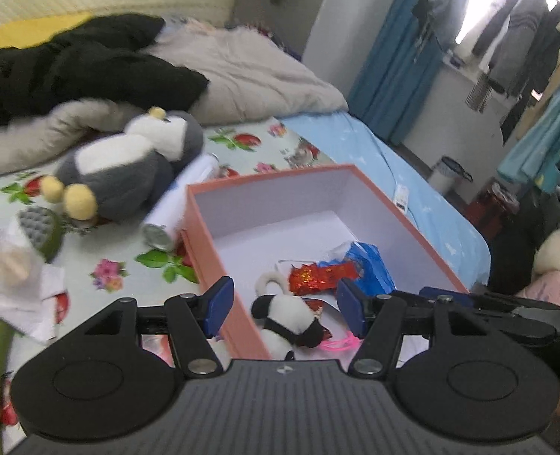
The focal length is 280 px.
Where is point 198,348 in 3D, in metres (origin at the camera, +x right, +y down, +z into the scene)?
(-0.022, 0.033, 0.069)

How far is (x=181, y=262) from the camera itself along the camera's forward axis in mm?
407

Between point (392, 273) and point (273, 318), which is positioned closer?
point (273, 318)

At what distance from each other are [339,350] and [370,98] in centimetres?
246.7

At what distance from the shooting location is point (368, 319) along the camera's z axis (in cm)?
10.2

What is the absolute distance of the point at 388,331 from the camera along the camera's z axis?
0.253 ft

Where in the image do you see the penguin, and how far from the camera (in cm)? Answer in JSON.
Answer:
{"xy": [125, 170], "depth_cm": 35.4}

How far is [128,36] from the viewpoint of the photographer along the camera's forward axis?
23.05 inches

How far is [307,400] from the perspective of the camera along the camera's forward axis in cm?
5.0

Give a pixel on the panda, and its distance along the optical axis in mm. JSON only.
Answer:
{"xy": [286, 316], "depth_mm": 322}

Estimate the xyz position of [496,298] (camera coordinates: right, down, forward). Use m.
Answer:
(0.188, 0.064, 0.185)

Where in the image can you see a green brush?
(42, 230)

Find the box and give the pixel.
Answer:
(219, 252)

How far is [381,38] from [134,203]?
8.011ft

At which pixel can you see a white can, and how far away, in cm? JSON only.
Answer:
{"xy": [174, 215], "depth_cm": 39.2}

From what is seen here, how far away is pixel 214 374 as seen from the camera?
0.195ft

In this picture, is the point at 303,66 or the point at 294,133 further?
the point at 303,66

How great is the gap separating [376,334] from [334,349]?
12.72 inches

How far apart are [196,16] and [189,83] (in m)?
1.460

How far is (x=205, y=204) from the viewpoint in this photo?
0.381 meters

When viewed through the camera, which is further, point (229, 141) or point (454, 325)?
point (229, 141)

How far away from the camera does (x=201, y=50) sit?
0.823 metres
